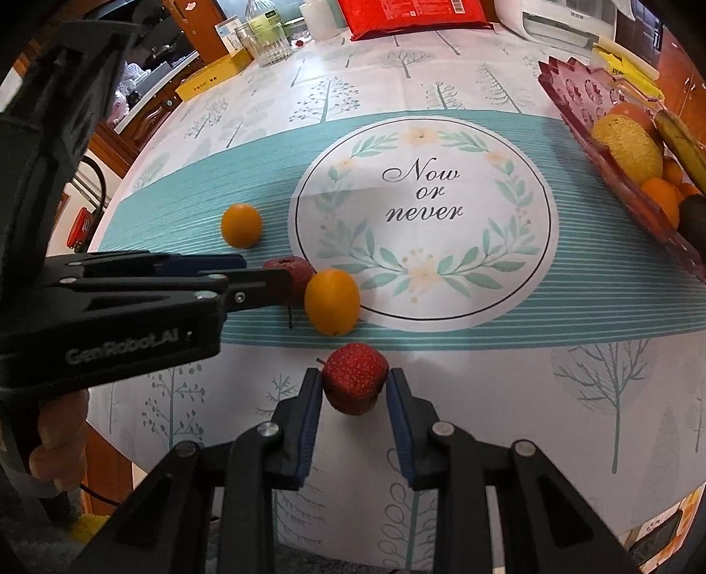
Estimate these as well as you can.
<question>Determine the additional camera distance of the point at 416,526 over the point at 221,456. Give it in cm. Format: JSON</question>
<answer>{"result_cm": 4.1}</answer>
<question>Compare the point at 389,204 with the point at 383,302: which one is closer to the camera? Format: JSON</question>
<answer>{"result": "point at 383,302"}</answer>
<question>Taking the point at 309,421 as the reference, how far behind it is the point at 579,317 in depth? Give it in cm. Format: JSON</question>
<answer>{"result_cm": 4.3}</answer>
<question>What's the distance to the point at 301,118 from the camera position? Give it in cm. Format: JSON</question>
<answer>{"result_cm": 27.4}</answer>
